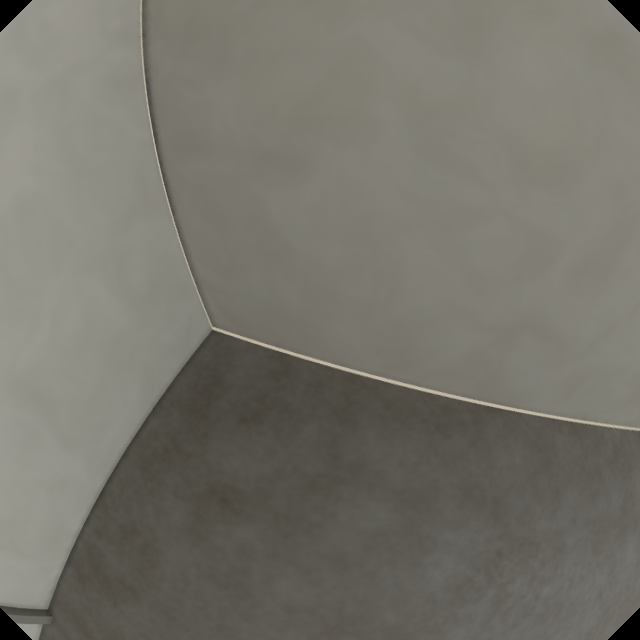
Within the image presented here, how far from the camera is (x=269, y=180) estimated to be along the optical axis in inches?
33.60

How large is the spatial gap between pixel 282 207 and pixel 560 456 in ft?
6.61

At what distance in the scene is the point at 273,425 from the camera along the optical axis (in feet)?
4.03

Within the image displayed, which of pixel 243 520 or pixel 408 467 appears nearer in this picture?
pixel 243 520

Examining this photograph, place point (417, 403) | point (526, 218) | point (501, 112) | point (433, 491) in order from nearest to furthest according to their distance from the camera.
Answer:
point (501, 112)
point (526, 218)
point (433, 491)
point (417, 403)

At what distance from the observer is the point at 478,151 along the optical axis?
0.54m

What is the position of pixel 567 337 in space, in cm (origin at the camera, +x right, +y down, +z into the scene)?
(110.2, 7.8, 77.9)

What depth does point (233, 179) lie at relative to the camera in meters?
0.89

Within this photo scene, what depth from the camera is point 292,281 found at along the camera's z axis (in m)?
1.17

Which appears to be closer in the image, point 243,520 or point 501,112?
point 501,112

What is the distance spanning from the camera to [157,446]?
1093mm

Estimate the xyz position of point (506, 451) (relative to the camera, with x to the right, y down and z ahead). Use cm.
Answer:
(101.4, 71.5, 102.5)

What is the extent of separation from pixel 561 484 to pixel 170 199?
2648 mm

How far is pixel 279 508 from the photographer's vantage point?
92.8cm

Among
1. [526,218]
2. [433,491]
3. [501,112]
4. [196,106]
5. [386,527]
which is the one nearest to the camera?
[501,112]

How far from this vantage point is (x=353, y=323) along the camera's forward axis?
1212mm

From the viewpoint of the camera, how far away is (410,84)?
480mm

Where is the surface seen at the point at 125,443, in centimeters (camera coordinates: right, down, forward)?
(-108.6, 69.0, 104.5)

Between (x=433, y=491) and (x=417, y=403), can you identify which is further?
(x=417, y=403)

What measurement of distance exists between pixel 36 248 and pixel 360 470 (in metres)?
1.62

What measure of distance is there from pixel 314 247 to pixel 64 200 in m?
1.03

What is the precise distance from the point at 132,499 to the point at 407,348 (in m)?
1.63

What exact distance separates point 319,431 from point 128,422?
3.456ft
